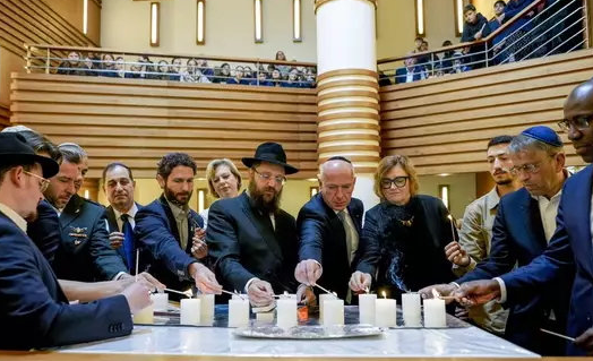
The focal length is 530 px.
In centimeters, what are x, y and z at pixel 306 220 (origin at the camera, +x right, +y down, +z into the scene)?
(5, 22, 295)

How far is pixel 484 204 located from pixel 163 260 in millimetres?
1909

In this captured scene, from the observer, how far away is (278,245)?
287cm

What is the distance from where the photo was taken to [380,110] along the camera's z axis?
923 centimetres

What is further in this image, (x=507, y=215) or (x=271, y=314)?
(x=507, y=215)

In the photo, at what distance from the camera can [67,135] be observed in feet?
28.9

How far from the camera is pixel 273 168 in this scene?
2846mm

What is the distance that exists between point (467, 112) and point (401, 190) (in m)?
5.75

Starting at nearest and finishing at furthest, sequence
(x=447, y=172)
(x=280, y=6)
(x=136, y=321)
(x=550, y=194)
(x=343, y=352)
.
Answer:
1. (x=343, y=352)
2. (x=136, y=321)
3. (x=550, y=194)
4. (x=447, y=172)
5. (x=280, y=6)

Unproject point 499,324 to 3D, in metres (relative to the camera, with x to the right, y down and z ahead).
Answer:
(1.06, 0.75, 2.73)

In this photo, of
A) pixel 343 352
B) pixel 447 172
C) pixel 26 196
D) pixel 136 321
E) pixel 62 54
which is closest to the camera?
pixel 343 352

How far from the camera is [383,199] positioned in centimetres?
307

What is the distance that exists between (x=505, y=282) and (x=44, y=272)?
1660mm

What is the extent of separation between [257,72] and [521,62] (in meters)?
4.47

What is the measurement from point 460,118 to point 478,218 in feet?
17.9

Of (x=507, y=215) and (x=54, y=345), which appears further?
(x=507, y=215)

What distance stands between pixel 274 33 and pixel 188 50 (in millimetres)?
2168

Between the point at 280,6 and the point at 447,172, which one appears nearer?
the point at 447,172

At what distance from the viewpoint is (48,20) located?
35.7 feet

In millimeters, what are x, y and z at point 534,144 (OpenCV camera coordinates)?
(1091, -166, 2411)

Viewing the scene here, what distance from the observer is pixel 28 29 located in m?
10.2

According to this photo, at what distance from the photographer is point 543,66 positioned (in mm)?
7317

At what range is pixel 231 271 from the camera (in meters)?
2.55
